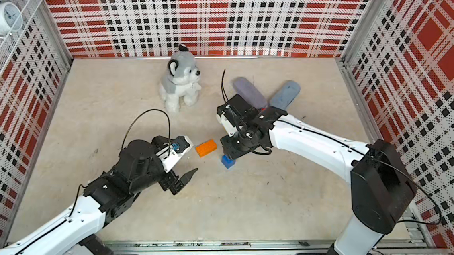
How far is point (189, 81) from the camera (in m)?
0.979
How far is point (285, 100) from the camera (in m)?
1.070
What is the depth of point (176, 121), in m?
1.035
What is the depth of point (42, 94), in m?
1.090
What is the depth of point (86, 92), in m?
1.139
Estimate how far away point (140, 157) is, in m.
0.600
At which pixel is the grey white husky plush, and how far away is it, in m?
(180, 86), 1.003 m
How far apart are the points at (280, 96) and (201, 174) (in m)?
0.407
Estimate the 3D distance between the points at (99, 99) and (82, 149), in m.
0.207
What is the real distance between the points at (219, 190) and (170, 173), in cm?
25.8
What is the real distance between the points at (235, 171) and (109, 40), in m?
0.725
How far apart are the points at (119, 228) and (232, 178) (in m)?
0.360
